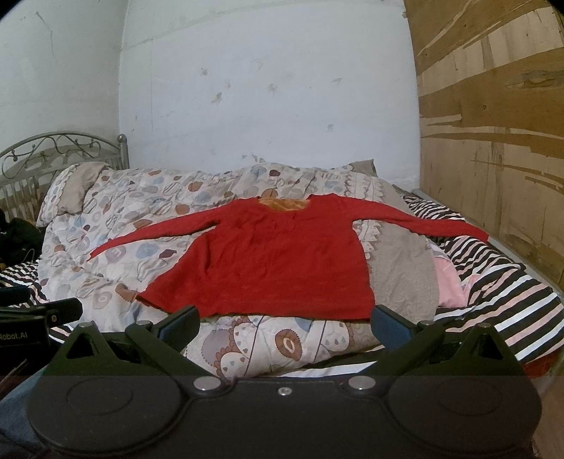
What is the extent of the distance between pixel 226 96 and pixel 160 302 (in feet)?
5.461

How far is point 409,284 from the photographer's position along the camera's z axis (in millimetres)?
359

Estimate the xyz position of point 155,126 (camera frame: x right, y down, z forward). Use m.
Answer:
(-1.016, -0.909, 1.738)

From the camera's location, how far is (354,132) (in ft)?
5.067

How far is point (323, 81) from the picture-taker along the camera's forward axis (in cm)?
145.9

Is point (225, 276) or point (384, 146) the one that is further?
point (384, 146)

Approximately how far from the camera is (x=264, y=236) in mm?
581

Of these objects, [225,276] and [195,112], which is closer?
[225,276]

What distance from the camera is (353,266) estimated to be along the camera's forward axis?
0.396 meters

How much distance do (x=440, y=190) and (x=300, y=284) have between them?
121.9cm

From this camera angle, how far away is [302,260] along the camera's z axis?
0.456m

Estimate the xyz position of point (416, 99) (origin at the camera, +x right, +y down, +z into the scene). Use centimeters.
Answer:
(85.1, -93.7, 137.4)

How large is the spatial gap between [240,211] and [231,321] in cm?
43.5

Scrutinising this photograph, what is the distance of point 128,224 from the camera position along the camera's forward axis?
0.726 metres

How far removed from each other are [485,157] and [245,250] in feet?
2.979

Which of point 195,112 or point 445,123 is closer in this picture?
point 445,123

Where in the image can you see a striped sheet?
(511, 300)

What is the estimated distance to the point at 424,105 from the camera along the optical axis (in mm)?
1284

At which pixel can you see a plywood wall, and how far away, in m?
(494,141), 0.655 m
